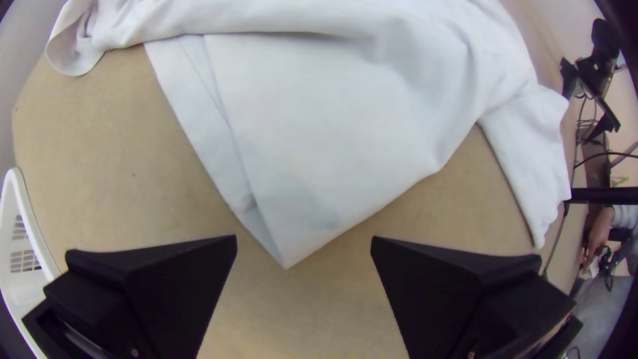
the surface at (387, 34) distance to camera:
132 mm
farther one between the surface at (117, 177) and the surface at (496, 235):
the surface at (496, 235)
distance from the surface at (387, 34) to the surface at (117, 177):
227 mm
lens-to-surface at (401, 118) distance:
148 mm
